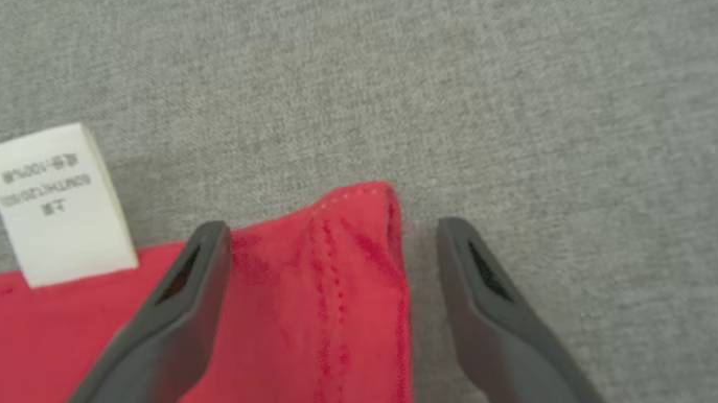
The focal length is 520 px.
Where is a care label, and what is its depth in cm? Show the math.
Pixel: (46, 172)
Edge pixels: (33, 133), (83, 276)
Size in pixels = sqrt((83 - 33)^2 + (276 - 133)^2) = 151 px
Real size: about 3.3 cm
Distance = focal length * real size / size in pixels = 520 * 3.3 / 151 = 11.4 cm
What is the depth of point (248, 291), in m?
0.109
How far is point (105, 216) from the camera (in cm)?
11.1
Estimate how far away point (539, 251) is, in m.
0.100
